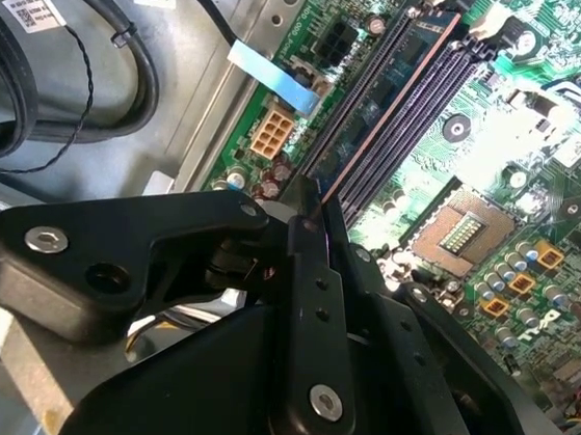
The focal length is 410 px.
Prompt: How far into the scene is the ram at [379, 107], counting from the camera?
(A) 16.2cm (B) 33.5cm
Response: (A) 16.2cm

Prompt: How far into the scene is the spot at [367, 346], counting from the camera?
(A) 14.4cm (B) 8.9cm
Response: (B) 8.9cm

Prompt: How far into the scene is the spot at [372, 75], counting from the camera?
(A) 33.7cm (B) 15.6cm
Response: (B) 15.6cm

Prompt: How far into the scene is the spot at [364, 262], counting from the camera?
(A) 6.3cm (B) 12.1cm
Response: (B) 12.1cm

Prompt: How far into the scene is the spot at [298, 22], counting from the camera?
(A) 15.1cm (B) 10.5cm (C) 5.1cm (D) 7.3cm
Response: (A) 15.1cm

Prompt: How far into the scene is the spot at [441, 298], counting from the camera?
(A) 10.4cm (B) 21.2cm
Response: (B) 21.2cm

